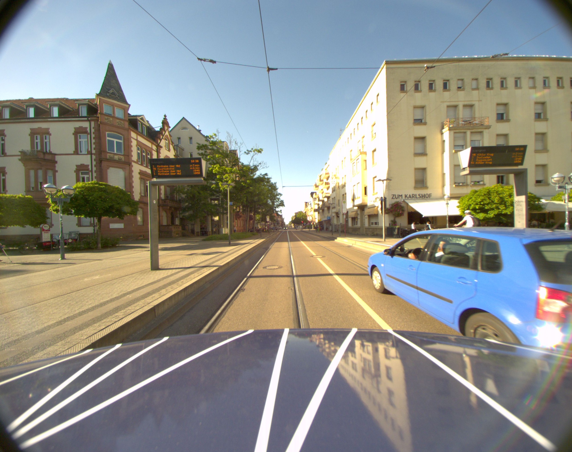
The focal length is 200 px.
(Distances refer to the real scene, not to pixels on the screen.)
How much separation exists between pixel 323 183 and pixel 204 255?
52460 millimetres

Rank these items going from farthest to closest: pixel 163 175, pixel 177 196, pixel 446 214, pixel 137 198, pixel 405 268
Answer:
pixel 177 196 → pixel 137 198 → pixel 446 214 → pixel 163 175 → pixel 405 268

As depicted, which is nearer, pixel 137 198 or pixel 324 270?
pixel 324 270

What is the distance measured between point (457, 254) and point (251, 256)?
9203mm

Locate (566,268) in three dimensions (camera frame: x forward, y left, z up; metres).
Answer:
(1.55, -2.16, -0.31)

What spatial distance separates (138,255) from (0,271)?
4864 millimetres

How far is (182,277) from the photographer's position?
5.61 metres

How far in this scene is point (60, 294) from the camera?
4793 mm

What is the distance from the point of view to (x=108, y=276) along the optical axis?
6634mm

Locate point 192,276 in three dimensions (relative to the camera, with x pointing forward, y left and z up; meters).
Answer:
(5.72, 2.68, -1.36)

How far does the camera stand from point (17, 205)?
1555cm

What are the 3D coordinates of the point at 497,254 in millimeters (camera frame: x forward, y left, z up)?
(2073, -2176, -272)

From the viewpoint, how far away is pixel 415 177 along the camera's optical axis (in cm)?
2111

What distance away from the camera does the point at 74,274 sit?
7.38 m

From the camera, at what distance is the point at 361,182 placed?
26752 mm

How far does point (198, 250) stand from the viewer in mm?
13511

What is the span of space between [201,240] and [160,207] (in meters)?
10.5

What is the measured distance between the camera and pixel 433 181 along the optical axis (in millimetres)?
21138

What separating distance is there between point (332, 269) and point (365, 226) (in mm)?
22368

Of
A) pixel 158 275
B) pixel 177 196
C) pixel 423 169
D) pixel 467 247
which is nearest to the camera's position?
pixel 467 247

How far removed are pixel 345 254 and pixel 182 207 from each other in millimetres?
30228

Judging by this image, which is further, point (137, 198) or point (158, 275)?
point (137, 198)

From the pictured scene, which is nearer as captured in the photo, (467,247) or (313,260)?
(467,247)
